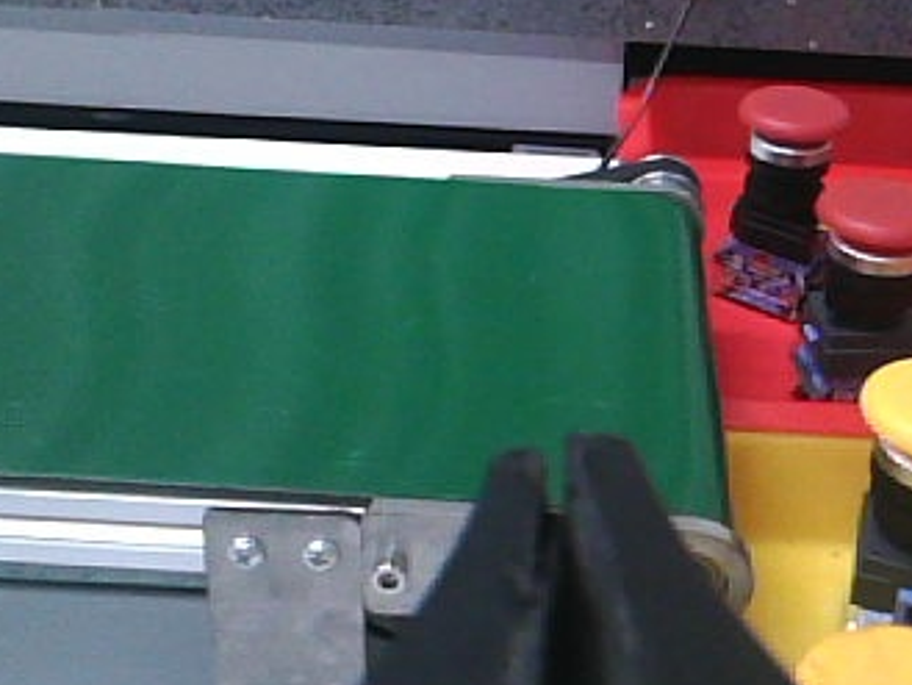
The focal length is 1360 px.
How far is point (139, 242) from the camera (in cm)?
37.5
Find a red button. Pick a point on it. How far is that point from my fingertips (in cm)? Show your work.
Where the fingertips would meet: at (583, 553), depth ≈ 11.7 cm
Red button: at (794, 115), depth ≈ 45.7 cm
Forward = object depth - fingertip depth = 45.7 - 11.7 = 34.0 cm
Right of the fingertips ≈ 7.9 cm
Down from the fingertips ≈ -5.3 cm
Distance = √(forward² + right² + down²) = √(34.0² + 7.9² + (-5.3)²) = 35.3 cm
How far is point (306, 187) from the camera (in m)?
0.409
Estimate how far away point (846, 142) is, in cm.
59.6
